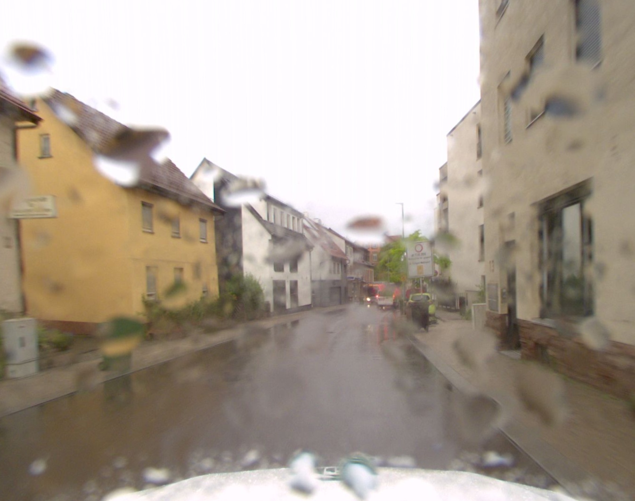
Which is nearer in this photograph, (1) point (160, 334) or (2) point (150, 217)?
(1) point (160, 334)

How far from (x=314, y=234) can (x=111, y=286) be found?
35691mm

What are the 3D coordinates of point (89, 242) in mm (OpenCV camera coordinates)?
(-8228, -236, 16879)

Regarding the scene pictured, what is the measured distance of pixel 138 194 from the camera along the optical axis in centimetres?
1736

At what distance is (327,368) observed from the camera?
9340mm

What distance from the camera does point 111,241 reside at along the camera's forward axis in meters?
16.7

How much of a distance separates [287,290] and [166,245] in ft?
56.4

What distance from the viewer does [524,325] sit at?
939cm

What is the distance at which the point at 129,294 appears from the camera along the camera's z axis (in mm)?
16425

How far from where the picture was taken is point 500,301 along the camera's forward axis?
10984mm

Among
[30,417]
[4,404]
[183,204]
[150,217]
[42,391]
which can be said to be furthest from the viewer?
[183,204]

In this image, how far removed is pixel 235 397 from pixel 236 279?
2190 cm

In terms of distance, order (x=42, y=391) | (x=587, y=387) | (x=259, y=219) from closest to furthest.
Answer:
(x=587, y=387) < (x=42, y=391) < (x=259, y=219)

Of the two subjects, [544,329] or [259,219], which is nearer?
[544,329]

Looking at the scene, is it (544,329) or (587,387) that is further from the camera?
(544,329)

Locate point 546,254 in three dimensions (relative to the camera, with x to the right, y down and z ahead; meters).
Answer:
(4.60, 0.10, 9.06)

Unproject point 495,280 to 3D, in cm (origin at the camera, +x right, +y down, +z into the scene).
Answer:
(445, 77, 1125)

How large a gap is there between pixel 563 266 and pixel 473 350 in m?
3.09

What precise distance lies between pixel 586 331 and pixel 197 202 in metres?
17.2

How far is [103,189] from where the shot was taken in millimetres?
16297

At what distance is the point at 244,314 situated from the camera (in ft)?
90.2

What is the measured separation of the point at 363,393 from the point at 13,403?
216 inches

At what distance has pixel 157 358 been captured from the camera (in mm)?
11925
